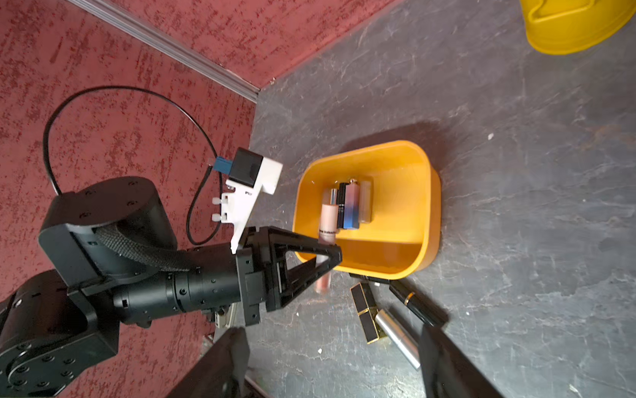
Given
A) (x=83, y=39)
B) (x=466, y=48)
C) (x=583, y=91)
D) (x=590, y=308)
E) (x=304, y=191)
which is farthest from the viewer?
(x=83, y=39)

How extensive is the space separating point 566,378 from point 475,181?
197mm

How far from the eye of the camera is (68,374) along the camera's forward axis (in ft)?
0.686

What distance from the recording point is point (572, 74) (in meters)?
0.263

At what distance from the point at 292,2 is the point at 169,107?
426mm

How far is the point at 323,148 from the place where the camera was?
21.39 inches

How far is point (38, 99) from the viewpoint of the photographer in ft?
1.843

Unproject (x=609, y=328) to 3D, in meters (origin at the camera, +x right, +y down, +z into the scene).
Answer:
(0.255, 0.105, 0.212)

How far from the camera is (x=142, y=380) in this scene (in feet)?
2.182

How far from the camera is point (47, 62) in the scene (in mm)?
572

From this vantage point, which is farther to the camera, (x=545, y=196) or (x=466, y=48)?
(x=466, y=48)

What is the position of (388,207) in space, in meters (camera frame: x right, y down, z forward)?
(0.111, 0.012, 0.393)

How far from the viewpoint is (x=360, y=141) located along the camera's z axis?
0.470 meters

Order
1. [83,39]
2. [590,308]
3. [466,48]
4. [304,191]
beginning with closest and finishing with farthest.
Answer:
[590,308]
[466,48]
[304,191]
[83,39]

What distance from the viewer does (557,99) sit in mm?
268

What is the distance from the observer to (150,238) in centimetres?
20.4

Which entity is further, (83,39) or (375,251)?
(83,39)

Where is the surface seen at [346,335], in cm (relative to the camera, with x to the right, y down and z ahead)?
(4.7, 20.3, 40.7)

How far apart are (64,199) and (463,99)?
435 mm

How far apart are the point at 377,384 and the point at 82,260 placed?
1.182 ft

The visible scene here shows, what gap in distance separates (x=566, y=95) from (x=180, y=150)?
810 millimetres

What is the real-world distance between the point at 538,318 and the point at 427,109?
0.919 feet
